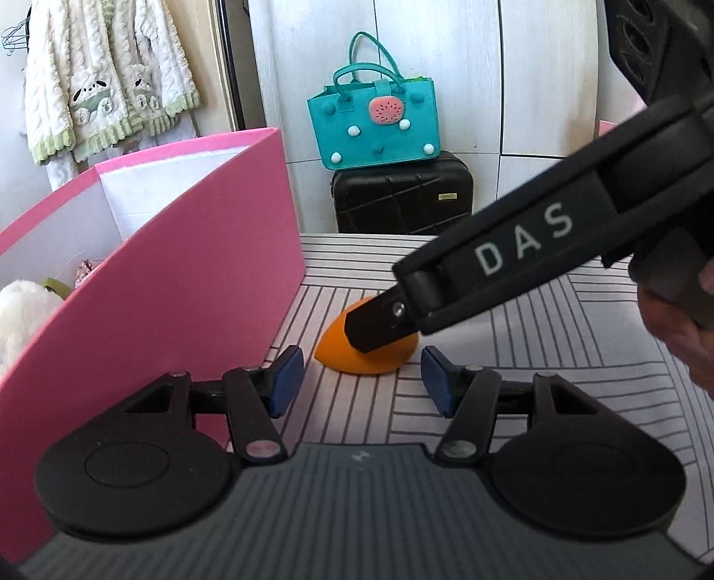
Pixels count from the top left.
The camera's distance to pixel 429,41 comes out to 29.0 inches.
Measured from the camera, pixel 311,46 is 30.1 inches away.
From the viewpoint of this photo, pixel 348,275 is 9.7 inches away.
Between pixel 257,516 and pixel 378,113, the one that comes first in depth is pixel 257,516.
In this image, the depth of pixel 408,422 is roughly 5.8 inches.
Measured in 3D, the distance from pixel 378,113 to pixel 429,41 is 12.4 inches.
The Euclidean distance from pixel 348,275 to pixel 257,516 measures 8.2 inches.
